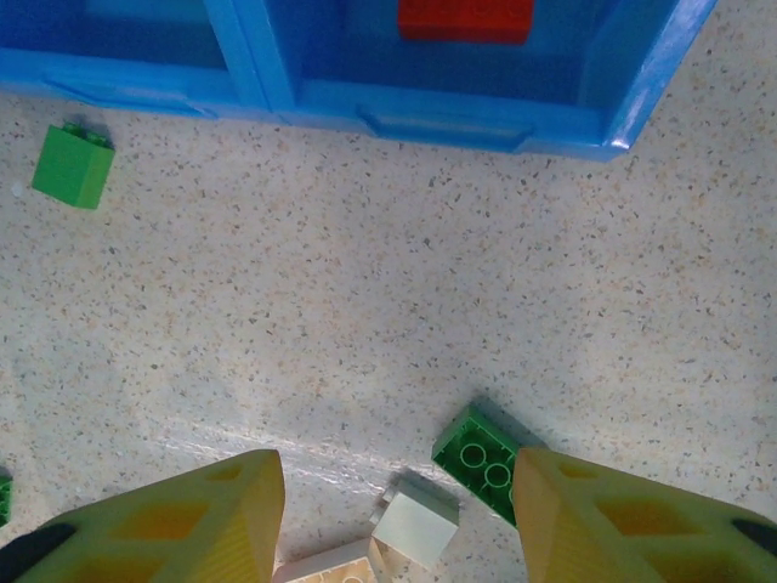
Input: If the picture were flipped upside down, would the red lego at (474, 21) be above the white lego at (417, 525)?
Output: No.
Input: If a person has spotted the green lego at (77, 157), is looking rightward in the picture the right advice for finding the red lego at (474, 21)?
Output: Yes.
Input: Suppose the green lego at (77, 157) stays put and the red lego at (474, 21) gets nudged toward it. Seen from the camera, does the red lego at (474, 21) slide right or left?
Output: Left.
